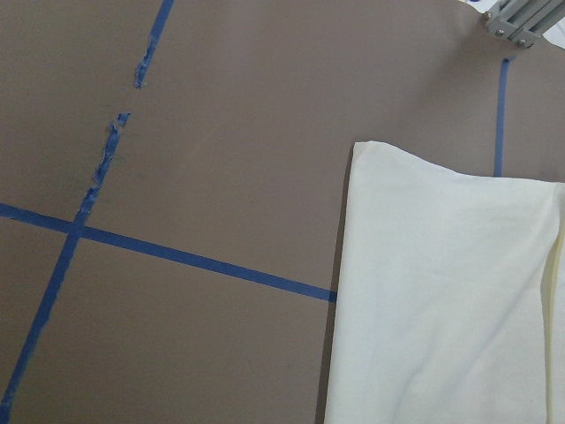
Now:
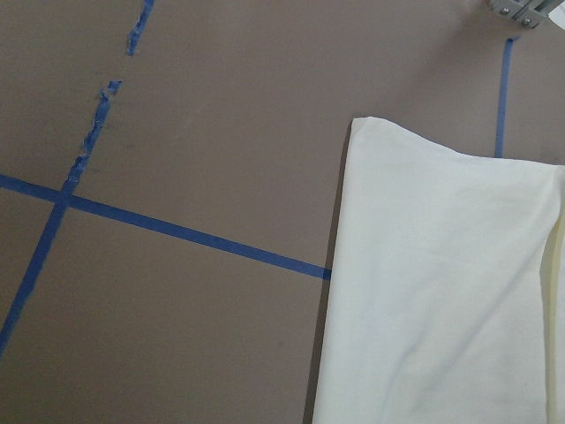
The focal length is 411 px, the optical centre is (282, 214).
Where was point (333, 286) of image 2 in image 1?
[339, 309]
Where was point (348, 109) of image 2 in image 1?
[349, 132]
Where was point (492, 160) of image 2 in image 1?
[492, 179]
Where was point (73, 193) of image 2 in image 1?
[86, 223]
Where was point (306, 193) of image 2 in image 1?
[311, 217]
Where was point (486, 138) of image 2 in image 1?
[486, 157]
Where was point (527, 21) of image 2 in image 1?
[522, 41]
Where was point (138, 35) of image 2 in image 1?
[145, 68]
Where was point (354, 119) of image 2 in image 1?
[356, 143]
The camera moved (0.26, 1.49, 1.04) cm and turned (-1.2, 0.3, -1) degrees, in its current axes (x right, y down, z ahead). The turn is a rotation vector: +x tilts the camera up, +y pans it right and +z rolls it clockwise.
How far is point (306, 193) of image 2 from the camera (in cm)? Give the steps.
Same point in image 1: (311, 217)
Lens distortion: small
With the camera's turn undone = (311, 217) rotated by (1.2, -0.3, 1) degrees = (309, 209)
Disparity in y = 209 - 193 = 16 px
Pixels from centre = 209 - 214 = -5 px
Depth = (focal length × move down - pixels from centre × move ahead) / disparity = (411 × 1.49 - (-5) × 1.04) / 16 = (612.39 - (-5.2)) / 16 = 617.59 / 16 = 38.6 cm
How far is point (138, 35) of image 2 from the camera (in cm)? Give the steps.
Same point in image 1: (145, 68)
Lens distortion: small
With the camera's turn undone = (145, 68) rotated by (1.2, -0.3, 1) degrees = (144, 56)
Disparity in y = 56 - 35 = 21 px
Pixels from centre = 56 - 214 = -158 px
Depth = (focal length × move down - pixels from centre × move ahead) / disparity = (411 × 1.49 - (-158) × 1.04) / 21 = (612.39 - (-164.32)) / 21 = 776.71 / 21 = 37.0 cm
